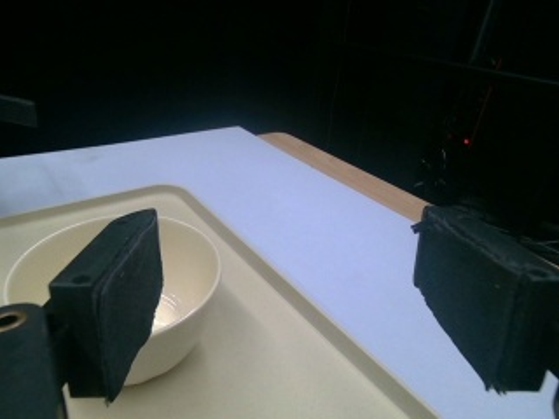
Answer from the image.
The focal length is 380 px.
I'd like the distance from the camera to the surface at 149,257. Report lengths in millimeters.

About 87 mm

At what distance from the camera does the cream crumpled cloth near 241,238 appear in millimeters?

This photo doesn't show any cream crumpled cloth.

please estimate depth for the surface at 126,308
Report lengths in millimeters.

About 74 mm

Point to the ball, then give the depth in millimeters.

I can't find the ball in this picture.

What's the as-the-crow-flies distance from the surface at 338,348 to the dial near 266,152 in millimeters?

I can't answer that: there isn't a dial in the photo.

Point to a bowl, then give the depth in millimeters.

175,262, 285 mm

